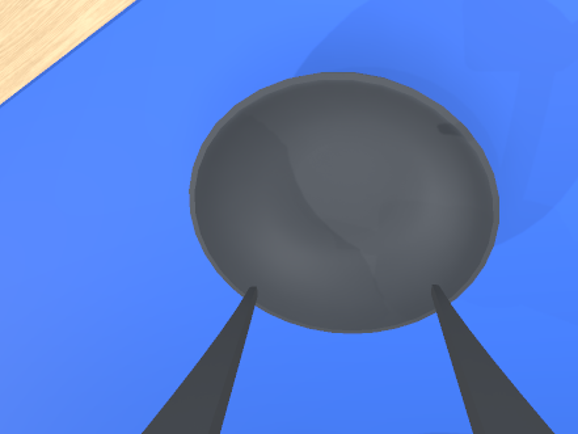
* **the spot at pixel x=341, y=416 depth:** 38 cm.
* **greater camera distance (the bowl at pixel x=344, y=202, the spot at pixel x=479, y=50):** The bowl at pixel x=344, y=202.
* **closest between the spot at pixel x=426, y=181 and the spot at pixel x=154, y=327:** The spot at pixel x=426, y=181.
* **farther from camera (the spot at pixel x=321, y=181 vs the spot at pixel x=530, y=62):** The spot at pixel x=321, y=181.
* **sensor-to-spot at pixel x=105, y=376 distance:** 41 cm.
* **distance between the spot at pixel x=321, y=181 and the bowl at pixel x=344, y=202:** 2 cm.
